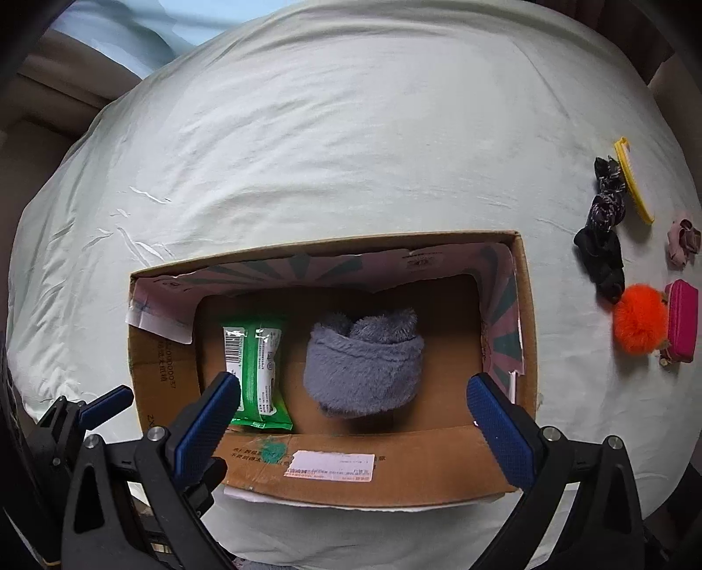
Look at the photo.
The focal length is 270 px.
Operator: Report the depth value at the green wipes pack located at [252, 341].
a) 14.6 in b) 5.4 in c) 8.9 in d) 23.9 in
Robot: c) 8.9 in
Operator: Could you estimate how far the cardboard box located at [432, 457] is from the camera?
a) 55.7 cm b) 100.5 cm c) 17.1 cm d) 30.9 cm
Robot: c) 17.1 cm
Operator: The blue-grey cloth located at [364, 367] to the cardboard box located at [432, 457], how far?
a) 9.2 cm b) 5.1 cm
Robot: a) 9.2 cm
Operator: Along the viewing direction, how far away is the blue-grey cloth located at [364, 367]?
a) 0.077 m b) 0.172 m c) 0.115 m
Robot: b) 0.172 m
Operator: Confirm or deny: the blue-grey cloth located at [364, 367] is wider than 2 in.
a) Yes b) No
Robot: a) Yes
